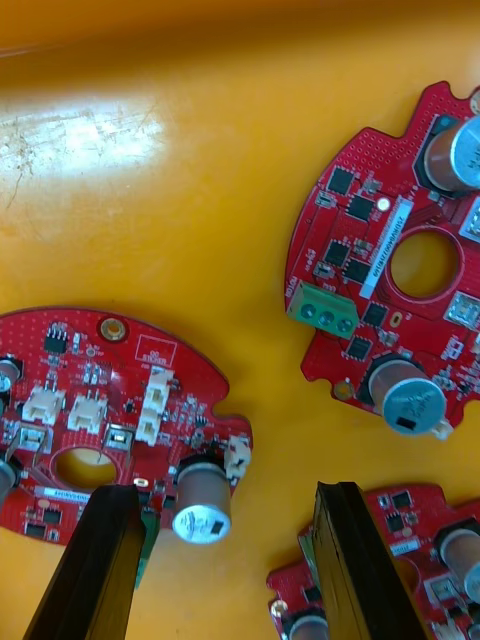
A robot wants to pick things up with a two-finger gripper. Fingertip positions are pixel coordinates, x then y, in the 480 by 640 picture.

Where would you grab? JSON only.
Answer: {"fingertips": [[301, 355], [339, 248]]}

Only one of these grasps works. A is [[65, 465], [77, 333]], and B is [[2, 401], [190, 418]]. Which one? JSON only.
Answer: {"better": "A", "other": "blocked"}

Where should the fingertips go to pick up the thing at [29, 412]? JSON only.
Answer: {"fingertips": [[65, 444], [75, 360]]}

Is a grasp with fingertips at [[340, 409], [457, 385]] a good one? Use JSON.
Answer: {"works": true}

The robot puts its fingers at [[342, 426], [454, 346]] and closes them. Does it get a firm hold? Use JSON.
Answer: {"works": true}

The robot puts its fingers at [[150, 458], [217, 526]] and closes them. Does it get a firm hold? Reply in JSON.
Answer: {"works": true}

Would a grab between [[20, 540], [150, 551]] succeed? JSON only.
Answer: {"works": false, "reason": "misses"}

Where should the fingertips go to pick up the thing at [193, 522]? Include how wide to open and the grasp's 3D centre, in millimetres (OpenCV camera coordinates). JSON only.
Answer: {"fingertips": [[164, 439], [253, 517]], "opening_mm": 42, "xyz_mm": [-6, 50, 115]}

